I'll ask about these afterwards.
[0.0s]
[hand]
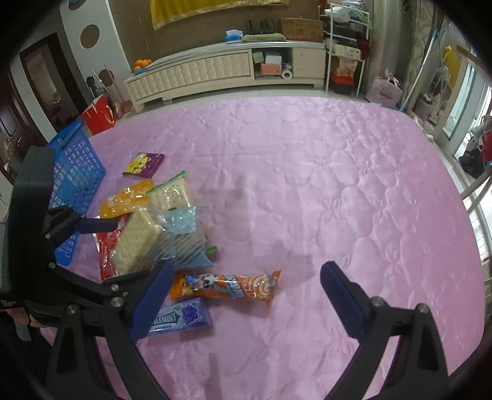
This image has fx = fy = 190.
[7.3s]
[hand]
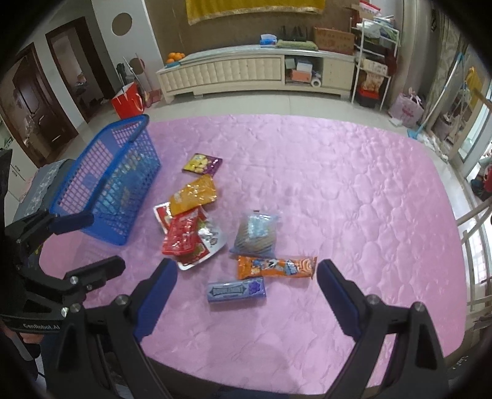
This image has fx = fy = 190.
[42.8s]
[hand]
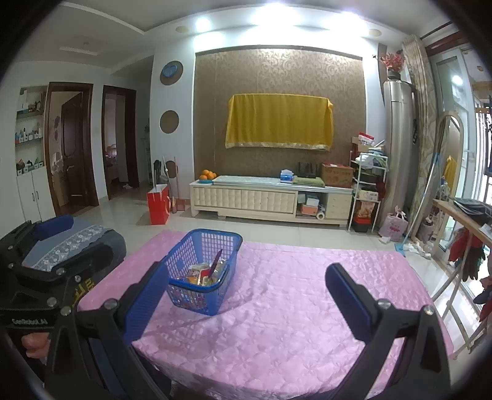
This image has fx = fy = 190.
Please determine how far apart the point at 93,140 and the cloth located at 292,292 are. Around 3.230 m
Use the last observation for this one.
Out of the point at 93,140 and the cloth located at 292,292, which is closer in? The cloth located at 292,292
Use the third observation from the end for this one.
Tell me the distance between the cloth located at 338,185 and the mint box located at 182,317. Around 0.234 m
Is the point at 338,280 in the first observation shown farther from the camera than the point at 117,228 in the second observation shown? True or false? False
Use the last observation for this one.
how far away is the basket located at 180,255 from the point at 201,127 Around 1.946 m
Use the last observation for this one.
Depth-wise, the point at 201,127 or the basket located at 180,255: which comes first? The basket located at 180,255
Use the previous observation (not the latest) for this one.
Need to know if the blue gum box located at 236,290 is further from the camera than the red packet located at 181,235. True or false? False
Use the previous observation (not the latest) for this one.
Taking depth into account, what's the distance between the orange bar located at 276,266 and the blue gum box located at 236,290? Around 0.060 m
